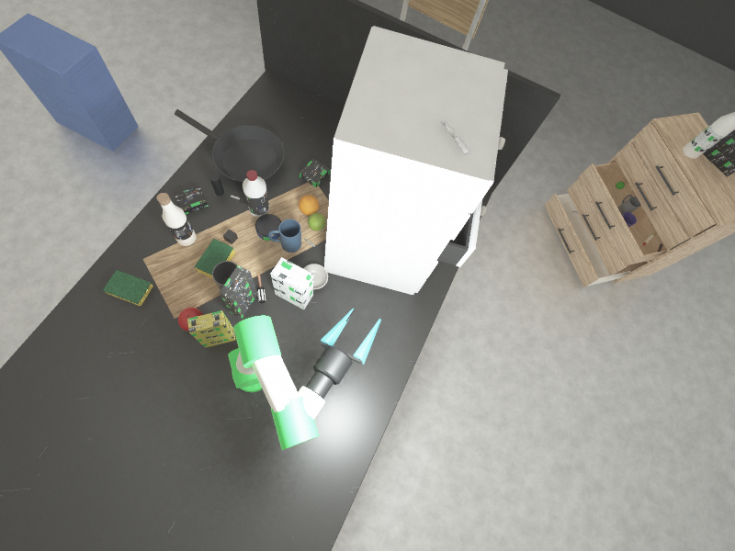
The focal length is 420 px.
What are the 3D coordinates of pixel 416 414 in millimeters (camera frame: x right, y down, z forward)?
(234, 664, 1982)

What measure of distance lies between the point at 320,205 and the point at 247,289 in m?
0.421

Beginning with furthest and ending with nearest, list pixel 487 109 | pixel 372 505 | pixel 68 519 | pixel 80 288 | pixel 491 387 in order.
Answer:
pixel 491 387 → pixel 372 505 → pixel 80 288 → pixel 68 519 → pixel 487 109

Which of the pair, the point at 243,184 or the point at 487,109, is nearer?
the point at 487,109

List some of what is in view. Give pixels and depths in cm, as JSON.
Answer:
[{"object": "box", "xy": [239, 291], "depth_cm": 111.5}, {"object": "bowl", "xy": [318, 275], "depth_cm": 133.0}]

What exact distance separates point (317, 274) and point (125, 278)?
1.848ft

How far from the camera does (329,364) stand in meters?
0.924

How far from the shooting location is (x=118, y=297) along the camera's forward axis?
1222 mm

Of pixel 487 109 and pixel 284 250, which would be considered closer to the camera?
pixel 487 109

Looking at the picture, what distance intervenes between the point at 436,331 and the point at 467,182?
1.452 metres

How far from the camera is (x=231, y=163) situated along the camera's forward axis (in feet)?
4.756

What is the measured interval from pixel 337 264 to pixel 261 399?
0.446 metres

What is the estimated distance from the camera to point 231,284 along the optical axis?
3.610 feet

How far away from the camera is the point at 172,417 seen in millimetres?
1124

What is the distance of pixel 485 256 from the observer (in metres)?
2.363

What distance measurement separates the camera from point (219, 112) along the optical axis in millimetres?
2514

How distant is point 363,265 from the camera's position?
4.051 feet

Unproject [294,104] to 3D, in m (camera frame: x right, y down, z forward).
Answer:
(-0.279, -0.655, 1.590)
